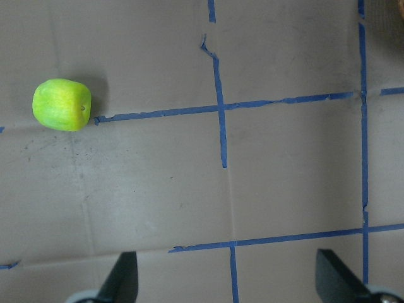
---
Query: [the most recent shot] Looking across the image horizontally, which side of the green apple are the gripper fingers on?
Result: Right.
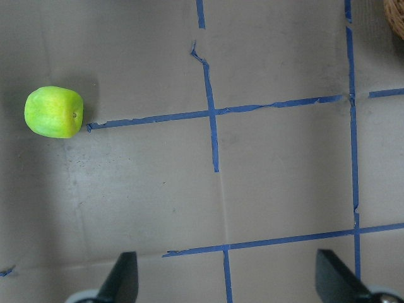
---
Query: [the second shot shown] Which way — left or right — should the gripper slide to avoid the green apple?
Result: Right.
